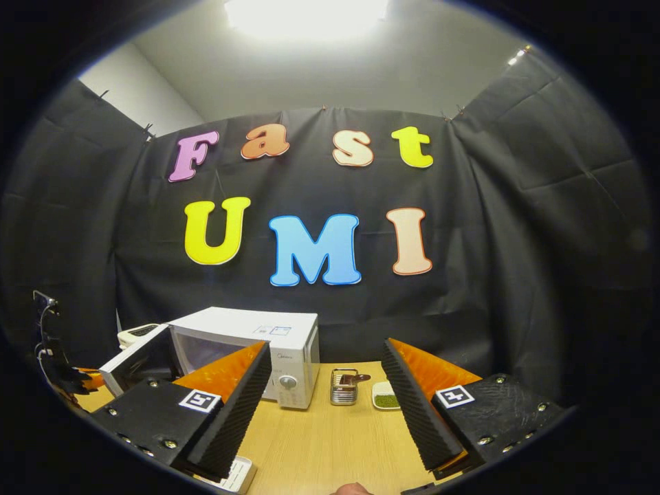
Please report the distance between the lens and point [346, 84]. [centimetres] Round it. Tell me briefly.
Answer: 157 centimetres or so.
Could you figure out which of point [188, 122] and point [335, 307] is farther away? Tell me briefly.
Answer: point [188, 122]
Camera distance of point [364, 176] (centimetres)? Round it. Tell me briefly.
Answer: Close to 88 centimetres.
